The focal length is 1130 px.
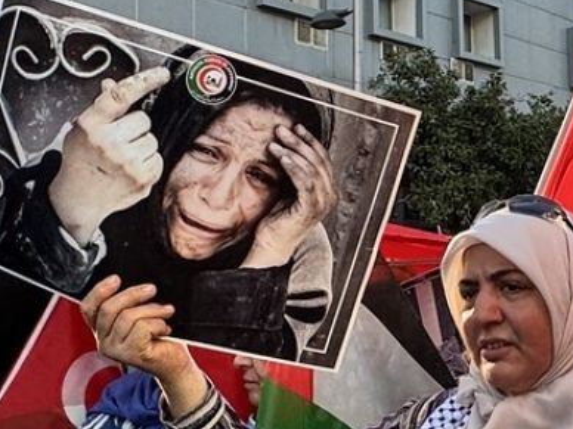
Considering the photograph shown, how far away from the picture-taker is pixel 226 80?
2.19m

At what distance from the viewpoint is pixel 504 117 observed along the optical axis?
18.8 meters

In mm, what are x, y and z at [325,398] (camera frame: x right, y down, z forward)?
(112, 505, 3136)

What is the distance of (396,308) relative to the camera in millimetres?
3253

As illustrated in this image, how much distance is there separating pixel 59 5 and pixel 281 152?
1.60 feet

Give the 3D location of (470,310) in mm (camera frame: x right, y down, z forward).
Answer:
(328, 172, 2006)

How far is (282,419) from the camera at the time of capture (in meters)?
3.12

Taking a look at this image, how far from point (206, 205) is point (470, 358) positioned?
57cm

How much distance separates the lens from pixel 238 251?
7.20 feet

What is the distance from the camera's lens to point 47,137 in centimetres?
219

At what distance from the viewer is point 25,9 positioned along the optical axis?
2.19 metres

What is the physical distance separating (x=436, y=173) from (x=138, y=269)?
1608cm

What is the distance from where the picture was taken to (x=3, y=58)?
7.19ft

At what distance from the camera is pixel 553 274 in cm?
194

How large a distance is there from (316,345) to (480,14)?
859 inches

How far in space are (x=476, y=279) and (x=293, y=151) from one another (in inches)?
18.3

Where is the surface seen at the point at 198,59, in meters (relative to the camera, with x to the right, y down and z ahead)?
(-0.16, -0.29, 2.18)

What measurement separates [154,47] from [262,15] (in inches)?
660
